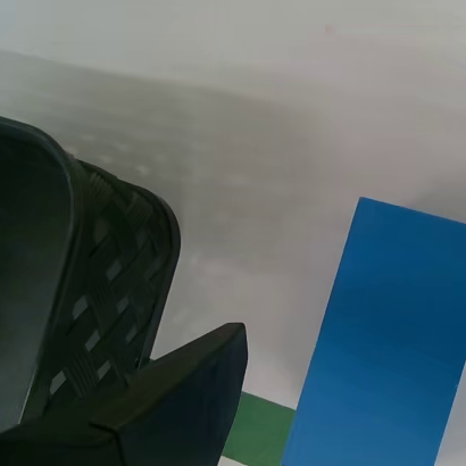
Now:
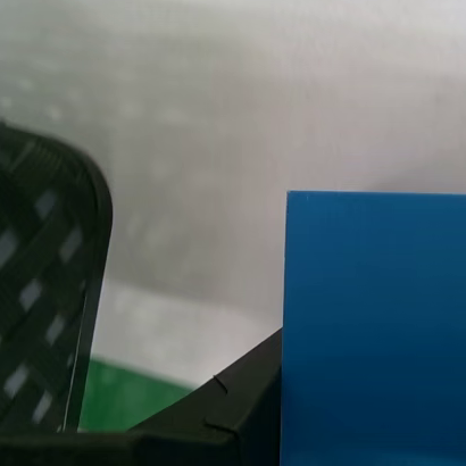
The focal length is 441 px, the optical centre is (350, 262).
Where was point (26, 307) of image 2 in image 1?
[119, 312]
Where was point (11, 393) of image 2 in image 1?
[102, 377]
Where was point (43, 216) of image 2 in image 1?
[139, 247]
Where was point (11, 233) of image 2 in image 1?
[121, 259]
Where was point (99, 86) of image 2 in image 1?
[180, 152]
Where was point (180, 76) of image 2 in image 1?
[242, 150]
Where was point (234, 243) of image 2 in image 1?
[274, 276]
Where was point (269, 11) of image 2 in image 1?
[313, 109]
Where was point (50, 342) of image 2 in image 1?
[129, 342]
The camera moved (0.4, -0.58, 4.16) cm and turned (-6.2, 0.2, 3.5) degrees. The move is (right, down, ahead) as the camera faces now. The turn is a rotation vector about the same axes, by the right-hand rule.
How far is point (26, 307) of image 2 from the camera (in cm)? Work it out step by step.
Same point in image 1: (119, 312)
Lens distortion: small
With the camera's turn undone = (119, 312) rotated by (6.2, -0.2, -3.5) degrees = (121, 278)
Shift in x = 121 - 26 = 95 px
Pixels from centre = 121 - 350 = -229 px
Depth = (focal length × move right - pixels from centre × move ahead) / shift = (441 × 0.4 - (-229) × 4.16) / 95 = (176.4 - (-952.64)) / 95 = 1129.04 / 95 = 11.9 cm
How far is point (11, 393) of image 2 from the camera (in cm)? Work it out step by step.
Same point in image 1: (102, 377)
Lens distortion: small
With the camera's turn undone = (102, 377) rotated by (6.2, -0.2, -3.5) degrees = (112, 342)
Shift in x = 112 - 11 = 101 px
Pixels from centre = 112 - 350 = -238 px
Depth = (focal length × move right - pixels from centre × move ahead) / shift = (441 × 0.4 - (-238) × 4.16) / 101 = (176.4 - (-990.08)) / 101 = 1166.48 / 101 = 11.5 cm
